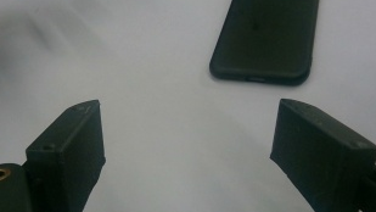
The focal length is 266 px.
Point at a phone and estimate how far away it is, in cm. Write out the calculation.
Position in the image: (267, 32)
Endpoints: (225, 22), (313, 33)
Apparent span = sqrt((313 - 225)^2 + (33 - 22)^2) = 89 px
Physical span: about 7.6 cm
Distance from the camera = focal length * physical span / apparent span = 266 * 7.6 / 89 = 22.7 cm
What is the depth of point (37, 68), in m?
0.307
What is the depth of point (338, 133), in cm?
7.8
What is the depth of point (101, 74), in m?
0.269
